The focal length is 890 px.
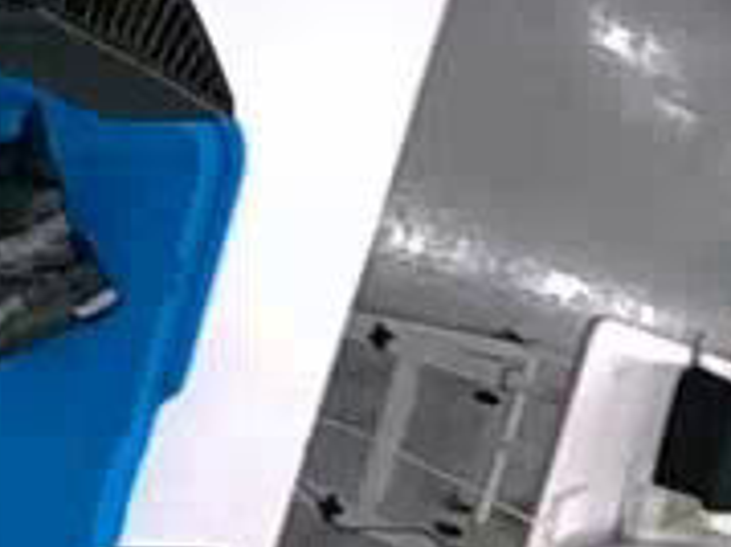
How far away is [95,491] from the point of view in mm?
374

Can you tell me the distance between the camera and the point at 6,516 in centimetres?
39.5

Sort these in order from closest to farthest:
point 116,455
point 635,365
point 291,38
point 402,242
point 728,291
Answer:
1. point 116,455
2. point 291,38
3. point 635,365
4. point 402,242
5. point 728,291

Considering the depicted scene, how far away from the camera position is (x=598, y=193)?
255.7 centimetres

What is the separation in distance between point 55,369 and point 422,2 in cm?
30.3

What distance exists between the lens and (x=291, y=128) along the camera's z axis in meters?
0.496

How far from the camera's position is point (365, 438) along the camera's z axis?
1.949 meters

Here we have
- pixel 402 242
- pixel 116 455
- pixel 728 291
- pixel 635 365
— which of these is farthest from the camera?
pixel 728 291

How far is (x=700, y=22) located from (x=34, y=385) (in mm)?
2822

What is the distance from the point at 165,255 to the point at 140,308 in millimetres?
24

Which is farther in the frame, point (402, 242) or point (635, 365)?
point (402, 242)

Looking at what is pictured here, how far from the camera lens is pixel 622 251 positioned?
2805 millimetres

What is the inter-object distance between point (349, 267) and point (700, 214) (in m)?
3.038

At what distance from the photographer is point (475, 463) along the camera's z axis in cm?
234.1

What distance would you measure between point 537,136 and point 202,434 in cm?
184.9

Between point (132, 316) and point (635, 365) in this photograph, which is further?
point (635, 365)

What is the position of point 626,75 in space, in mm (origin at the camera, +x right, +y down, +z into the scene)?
(753, -574, 2496)

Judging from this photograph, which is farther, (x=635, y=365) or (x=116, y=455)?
(x=635, y=365)

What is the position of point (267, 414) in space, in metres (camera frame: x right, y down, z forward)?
(-0.055, 0.084, 0.536)

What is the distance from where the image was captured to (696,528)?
1455 millimetres

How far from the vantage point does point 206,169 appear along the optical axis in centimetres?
36.9

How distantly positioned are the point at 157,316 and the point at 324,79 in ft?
0.627

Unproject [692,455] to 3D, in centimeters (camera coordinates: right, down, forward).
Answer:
(50.7, 28.3, 129.9)
